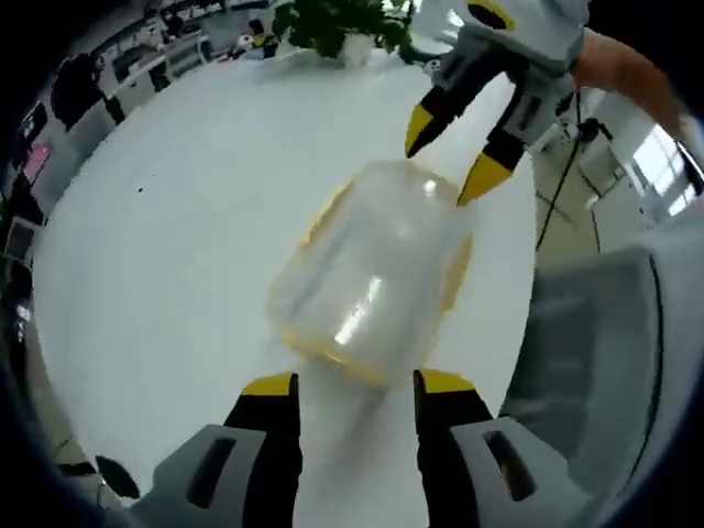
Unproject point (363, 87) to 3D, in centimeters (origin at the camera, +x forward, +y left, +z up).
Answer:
(40.4, -1.2, 38.8)

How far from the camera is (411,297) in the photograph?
22.6 cm

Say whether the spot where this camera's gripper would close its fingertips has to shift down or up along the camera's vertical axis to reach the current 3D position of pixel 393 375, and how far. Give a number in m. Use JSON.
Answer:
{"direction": "down", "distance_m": 0.050}

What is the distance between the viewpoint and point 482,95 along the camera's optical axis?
50.2 centimetres

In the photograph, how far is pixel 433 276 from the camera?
237 millimetres

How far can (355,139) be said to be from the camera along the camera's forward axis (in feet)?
1.037

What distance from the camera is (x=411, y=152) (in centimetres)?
17.8

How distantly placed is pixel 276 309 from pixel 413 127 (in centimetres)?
20.0

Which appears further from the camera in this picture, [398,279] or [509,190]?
[509,190]

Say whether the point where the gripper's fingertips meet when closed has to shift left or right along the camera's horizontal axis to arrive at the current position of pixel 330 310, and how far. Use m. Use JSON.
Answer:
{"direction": "left", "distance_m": 0.023}

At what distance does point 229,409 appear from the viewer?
0.164 m

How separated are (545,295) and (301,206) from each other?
0.336m

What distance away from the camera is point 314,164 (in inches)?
11.27

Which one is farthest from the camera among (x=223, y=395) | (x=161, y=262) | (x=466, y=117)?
(x=466, y=117)

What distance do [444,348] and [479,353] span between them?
0.137 feet

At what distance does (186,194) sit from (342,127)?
0.259m

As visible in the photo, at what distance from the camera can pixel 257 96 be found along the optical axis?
36.8 cm

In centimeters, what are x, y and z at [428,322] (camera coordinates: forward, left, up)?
(21.7, -6.9, -5.6)

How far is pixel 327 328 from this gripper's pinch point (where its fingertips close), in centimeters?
8.6

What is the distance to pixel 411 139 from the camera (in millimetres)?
168

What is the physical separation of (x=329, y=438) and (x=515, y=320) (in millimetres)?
236

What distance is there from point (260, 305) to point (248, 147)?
0.243 meters

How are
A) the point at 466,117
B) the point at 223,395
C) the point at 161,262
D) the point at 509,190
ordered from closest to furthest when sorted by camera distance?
the point at 223,395
the point at 161,262
the point at 509,190
the point at 466,117

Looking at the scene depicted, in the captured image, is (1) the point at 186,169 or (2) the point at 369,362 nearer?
(2) the point at 369,362

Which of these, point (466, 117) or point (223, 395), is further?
point (466, 117)

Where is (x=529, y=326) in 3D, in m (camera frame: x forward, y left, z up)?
(0.253, -0.238, -0.085)

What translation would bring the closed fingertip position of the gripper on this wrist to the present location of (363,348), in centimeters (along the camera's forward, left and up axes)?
(7.8, -0.7, -2.4)
